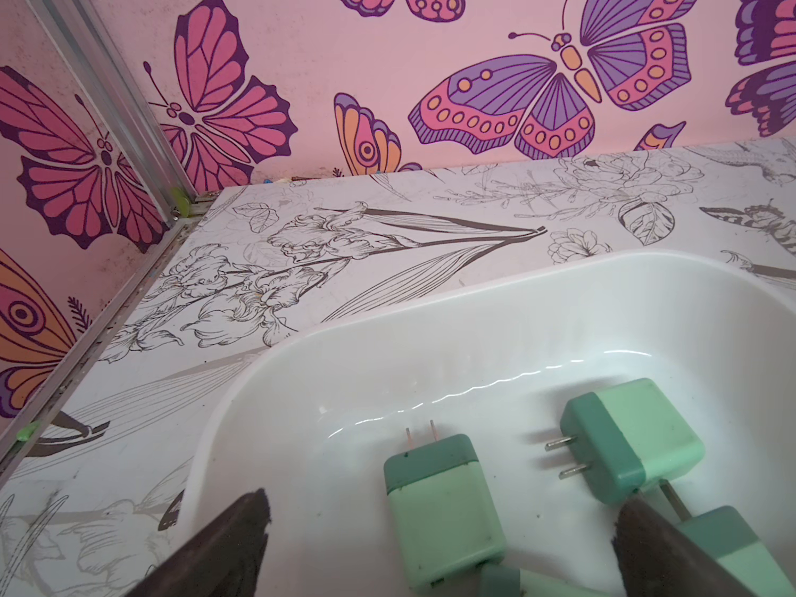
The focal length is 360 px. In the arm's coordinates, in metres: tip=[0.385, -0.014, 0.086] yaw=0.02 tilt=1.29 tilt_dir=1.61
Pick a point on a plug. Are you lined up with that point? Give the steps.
Plug: at (631, 440)
Where the gripper would land if lowered vertically: (453, 573)
Gap right in the image: about 0.079 m
Gap up in the image: about 0.043 m
Image right, in the arm's axes = (cos(yaw), sin(yaw)) = (cos(0.02), sin(0.02)) = (1.000, 0.020)
Image up, in the arm's axes = (-sin(yaw), cos(yaw)) = (-0.020, 1.000)
Move = gap right * image right + gap up * image up = 0.079 * (1.000, 0.020) + 0.043 * (-0.020, 1.000) = (0.078, 0.045) m
New position = tip + move = (0.385, -0.014) + (0.078, 0.045) = (0.463, 0.031) m
Length of the move = sqrt(0.078^2 + 0.045^2) = 0.090 m
Lined up (within 0.02 m)? 0.090 >= 0.02, so no
